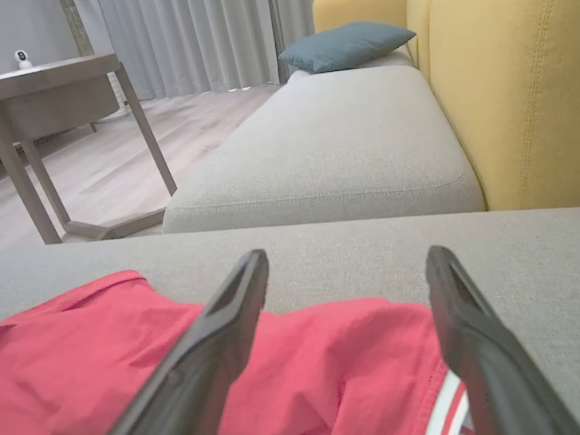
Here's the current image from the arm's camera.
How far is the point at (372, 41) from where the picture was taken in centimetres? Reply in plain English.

It's about 161.9 centimetres away.

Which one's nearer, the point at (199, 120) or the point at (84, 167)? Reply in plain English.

Closer: the point at (84, 167)

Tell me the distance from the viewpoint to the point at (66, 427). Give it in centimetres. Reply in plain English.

It's about 23.8 centimetres away.

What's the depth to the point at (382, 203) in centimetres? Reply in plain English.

Looks like 60.8 centimetres.

